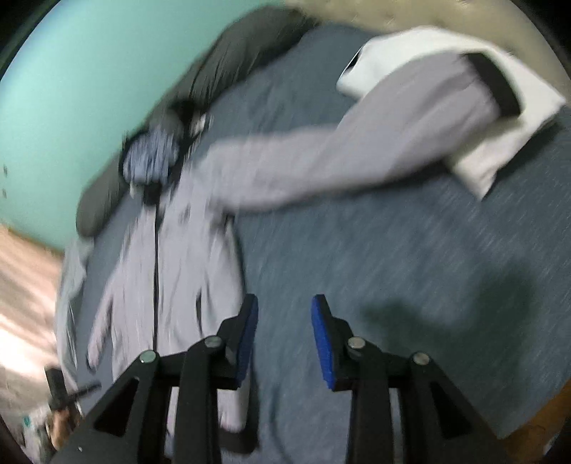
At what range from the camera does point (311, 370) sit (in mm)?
187

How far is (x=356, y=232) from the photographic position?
22.2 cm

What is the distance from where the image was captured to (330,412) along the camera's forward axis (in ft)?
0.511

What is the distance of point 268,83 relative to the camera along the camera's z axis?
0.555 meters

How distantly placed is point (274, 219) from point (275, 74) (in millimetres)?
595

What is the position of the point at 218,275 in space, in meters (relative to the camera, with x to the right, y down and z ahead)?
(-0.090, 0.042, 0.291)

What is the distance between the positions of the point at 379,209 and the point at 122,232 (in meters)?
0.968

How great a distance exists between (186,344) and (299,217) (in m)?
0.257

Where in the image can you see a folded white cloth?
[506,143]

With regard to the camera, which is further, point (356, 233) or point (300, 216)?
point (300, 216)

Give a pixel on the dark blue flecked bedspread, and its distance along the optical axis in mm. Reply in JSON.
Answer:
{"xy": [410, 267], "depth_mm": 173}

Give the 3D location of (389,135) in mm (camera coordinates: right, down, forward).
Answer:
(106, -108, 180)

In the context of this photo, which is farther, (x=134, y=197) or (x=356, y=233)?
(x=134, y=197)

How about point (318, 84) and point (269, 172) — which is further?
point (318, 84)

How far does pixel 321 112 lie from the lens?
1.126 feet

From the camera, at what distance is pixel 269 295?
25.9 centimetres

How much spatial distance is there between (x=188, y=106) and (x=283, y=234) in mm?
797

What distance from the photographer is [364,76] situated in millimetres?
260

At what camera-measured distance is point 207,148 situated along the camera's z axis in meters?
0.574
